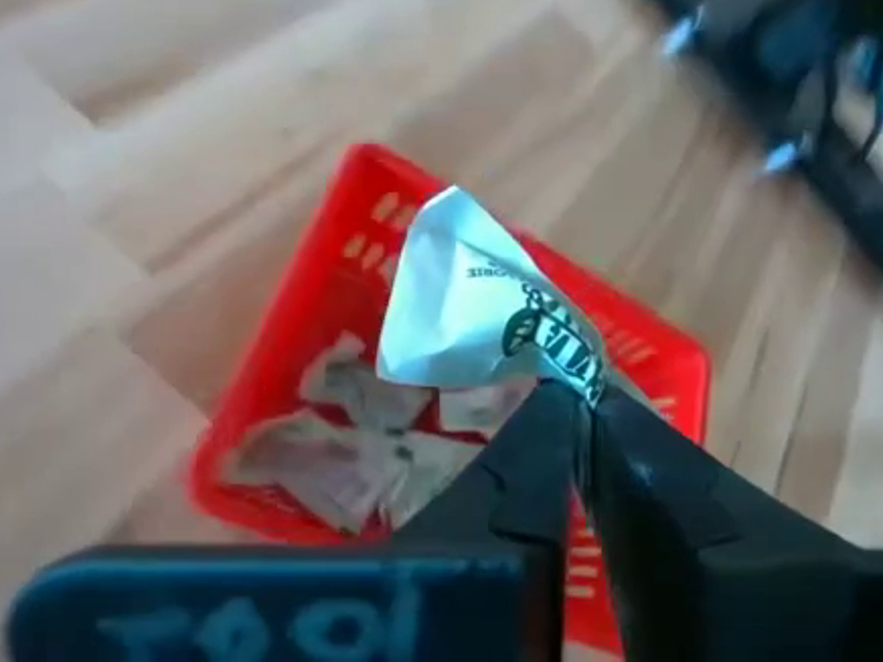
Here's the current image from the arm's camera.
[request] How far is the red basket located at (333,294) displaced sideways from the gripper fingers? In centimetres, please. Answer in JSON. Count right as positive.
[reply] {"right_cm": -7.9}
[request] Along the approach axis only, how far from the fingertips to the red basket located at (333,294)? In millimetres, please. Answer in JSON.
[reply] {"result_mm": 125}
